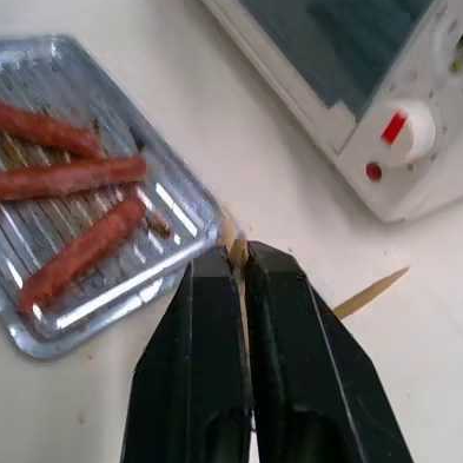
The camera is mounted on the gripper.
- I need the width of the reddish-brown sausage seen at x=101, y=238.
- Approximately 1.8 cm.
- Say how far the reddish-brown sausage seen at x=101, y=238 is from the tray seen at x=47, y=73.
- Approximately 15.6 cm.
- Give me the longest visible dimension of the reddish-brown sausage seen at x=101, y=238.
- Approximately 9.0 cm.
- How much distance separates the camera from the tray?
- Approximately 34.0 cm.
